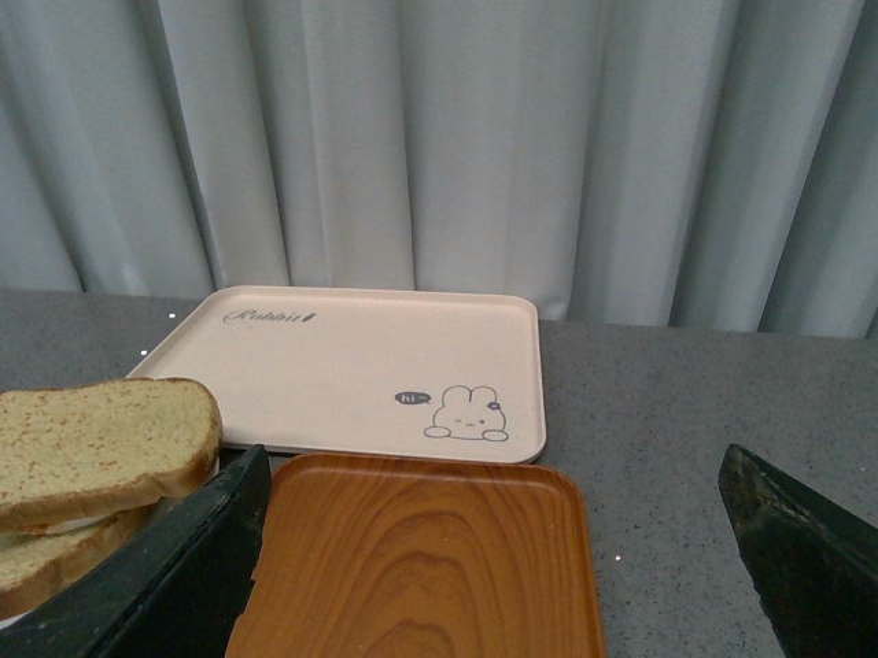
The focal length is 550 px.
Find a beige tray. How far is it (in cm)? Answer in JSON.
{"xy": [358, 362], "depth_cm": 54.2}
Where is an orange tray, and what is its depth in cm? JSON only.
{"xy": [419, 562], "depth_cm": 34.5}
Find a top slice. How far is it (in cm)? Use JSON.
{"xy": [103, 444], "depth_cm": 33.1}
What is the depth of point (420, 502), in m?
0.39
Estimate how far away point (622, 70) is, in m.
0.49
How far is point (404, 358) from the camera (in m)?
0.55
